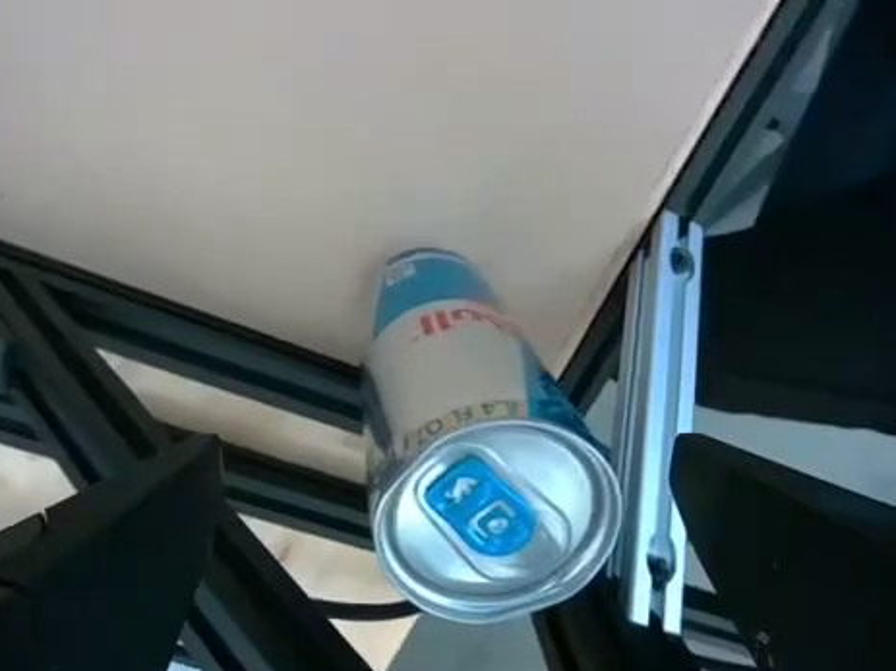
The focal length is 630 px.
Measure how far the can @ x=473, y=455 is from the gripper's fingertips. About 0.038 m straight-line.
